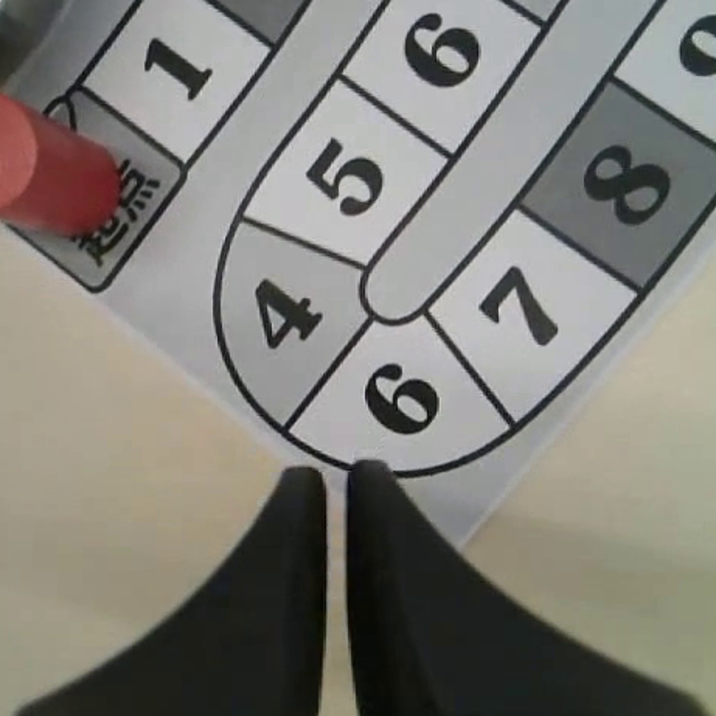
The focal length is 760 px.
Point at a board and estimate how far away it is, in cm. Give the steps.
Location: (404, 218)
Opposite edges: (61, 271), (695, 271)
Size in the image = 695 - 61 = 634 px
Physical size ≈ 19.8 cm
Distance from the camera = focal length * physical size / size in the image = 760 * 19.8 / 634 = 23.7 cm
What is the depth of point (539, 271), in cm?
23.3
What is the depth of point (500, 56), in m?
0.233
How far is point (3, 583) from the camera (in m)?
0.262
